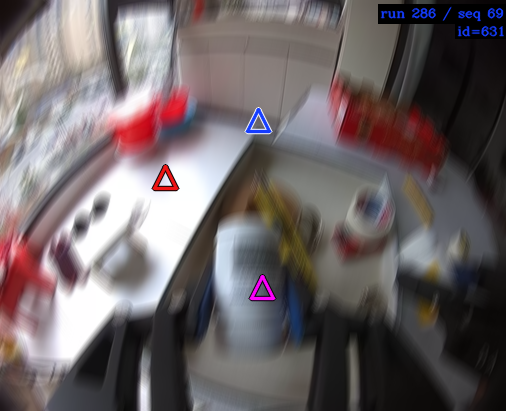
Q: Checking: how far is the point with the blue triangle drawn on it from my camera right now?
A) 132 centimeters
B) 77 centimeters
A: A
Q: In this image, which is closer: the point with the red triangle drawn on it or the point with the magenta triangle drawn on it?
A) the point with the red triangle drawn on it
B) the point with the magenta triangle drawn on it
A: B
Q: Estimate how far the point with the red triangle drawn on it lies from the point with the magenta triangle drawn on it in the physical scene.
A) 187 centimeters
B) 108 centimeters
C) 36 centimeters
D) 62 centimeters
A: B
